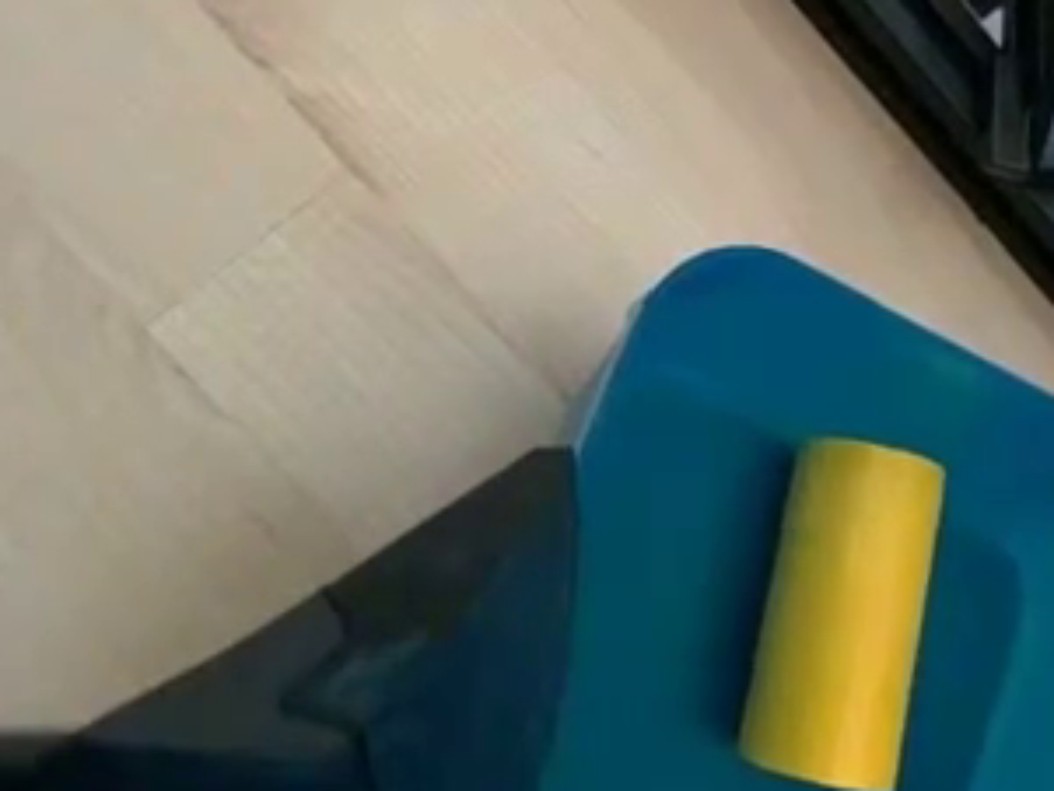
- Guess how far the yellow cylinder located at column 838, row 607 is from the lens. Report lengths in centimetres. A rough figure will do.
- 22 centimetres.
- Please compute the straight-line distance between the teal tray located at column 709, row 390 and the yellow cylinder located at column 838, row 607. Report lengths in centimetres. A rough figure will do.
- 5 centimetres.
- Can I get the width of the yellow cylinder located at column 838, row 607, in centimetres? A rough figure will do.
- 3 centimetres.
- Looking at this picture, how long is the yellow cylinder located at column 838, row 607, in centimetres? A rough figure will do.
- 6 centimetres.
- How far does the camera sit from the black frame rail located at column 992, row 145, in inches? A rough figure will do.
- 9 inches.
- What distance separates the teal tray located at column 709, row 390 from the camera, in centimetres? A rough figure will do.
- 23 centimetres.
